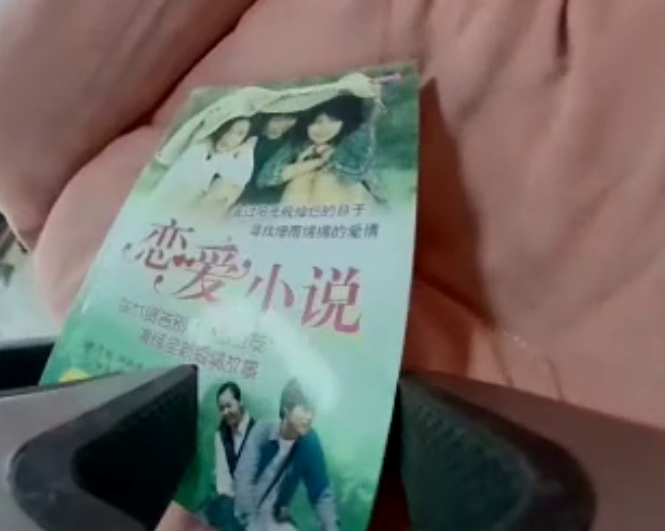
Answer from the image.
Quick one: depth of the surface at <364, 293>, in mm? 109 millimeters.
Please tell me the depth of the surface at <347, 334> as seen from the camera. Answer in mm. 105 millimeters.
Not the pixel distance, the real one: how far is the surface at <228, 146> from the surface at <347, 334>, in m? 0.110 meters.
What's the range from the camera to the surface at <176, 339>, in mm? 115 millimeters.
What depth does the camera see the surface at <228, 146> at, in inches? 6.0 inches.
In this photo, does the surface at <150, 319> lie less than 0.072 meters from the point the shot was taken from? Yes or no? No.
